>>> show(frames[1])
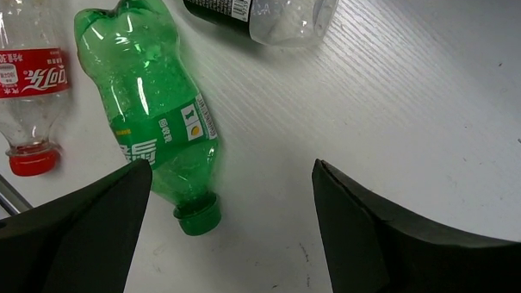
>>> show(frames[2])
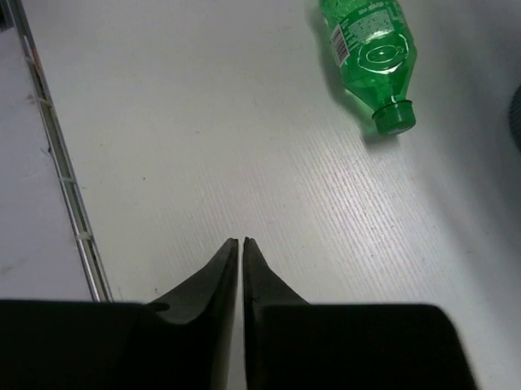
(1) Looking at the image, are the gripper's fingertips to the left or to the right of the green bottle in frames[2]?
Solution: Left
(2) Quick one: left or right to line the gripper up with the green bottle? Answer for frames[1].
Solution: Left
